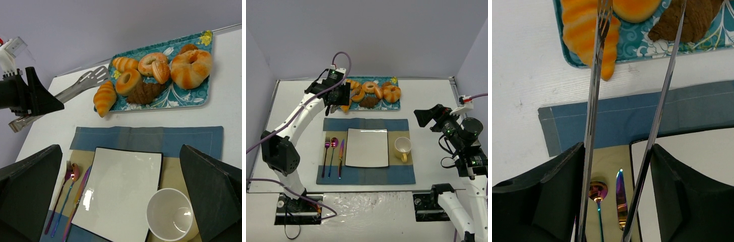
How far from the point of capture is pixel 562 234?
3.81 inches

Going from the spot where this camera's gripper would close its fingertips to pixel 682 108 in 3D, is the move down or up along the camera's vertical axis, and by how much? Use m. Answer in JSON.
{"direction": "up", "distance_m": 0.041}

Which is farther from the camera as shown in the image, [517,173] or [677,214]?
[517,173]

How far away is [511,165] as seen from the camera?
34.9cm

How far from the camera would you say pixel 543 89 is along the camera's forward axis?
332 millimetres

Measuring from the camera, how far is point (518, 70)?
1.075 feet

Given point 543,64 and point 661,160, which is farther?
point 543,64

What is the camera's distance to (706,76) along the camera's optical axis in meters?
0.328

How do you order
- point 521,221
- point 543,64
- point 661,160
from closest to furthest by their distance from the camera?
point 521,221 → point 661,160 → point 543,64

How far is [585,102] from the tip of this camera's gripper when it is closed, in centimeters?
19.5

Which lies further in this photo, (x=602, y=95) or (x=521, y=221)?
(x=602, y=95)

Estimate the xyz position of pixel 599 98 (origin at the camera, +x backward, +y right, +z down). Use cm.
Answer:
(-33.2, -2.2, -3.7)

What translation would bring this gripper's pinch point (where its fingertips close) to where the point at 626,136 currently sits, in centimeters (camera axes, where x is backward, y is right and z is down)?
(-18.8, 2.0, 0.7)

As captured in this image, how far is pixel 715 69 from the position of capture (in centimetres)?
32.6

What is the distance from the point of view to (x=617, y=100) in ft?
1.086

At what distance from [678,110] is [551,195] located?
28.8 centimetres

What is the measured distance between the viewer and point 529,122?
0.339 m

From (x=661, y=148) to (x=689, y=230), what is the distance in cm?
6.8

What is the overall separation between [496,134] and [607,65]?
223 mm

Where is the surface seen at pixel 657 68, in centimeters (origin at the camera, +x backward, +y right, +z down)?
(-32.7, 7.5, -8.7)

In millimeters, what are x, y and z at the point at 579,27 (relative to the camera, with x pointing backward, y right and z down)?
(-265, -43, -125)

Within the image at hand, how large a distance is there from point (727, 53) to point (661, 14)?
0.131 metres

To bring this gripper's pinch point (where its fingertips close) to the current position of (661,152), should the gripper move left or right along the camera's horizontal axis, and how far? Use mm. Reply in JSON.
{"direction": "right", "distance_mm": 26}

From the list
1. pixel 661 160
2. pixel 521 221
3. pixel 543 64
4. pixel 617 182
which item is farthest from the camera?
pixel 617 182

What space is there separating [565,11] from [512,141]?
0.222 meters

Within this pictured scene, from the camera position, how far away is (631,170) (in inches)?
13.07

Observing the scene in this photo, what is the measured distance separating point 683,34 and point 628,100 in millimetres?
129
